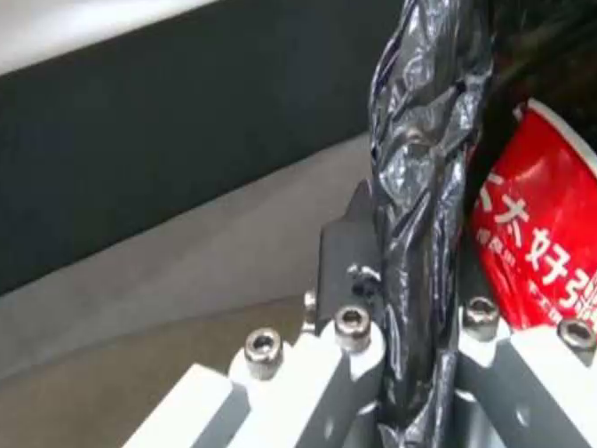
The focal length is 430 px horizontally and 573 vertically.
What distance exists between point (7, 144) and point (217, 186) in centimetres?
12.6

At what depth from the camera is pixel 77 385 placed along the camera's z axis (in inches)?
18.28

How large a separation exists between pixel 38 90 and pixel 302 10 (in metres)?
0.15

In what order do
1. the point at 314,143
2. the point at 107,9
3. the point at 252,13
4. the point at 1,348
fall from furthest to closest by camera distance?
the point at 1,348 > the point at 314,143 > the point at 252,13 > the point at 107,9

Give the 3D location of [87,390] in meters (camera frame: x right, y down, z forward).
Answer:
(-0.218, 0.129, 0.460)

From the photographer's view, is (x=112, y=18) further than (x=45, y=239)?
No

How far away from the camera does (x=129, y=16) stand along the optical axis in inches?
8.62

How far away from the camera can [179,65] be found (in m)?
0.26

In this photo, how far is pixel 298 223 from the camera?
1.339ft

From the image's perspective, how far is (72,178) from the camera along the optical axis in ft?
0.86

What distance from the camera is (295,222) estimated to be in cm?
40.8

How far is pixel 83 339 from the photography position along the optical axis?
479 mm

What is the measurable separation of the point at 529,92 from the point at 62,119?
236 millimetres

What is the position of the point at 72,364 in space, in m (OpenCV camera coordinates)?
(-0.242, 0.114, 0.479)

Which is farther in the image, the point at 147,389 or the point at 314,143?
the point at 147,389

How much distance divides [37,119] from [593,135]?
0.920 ft

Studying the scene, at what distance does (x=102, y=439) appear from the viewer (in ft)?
1.41
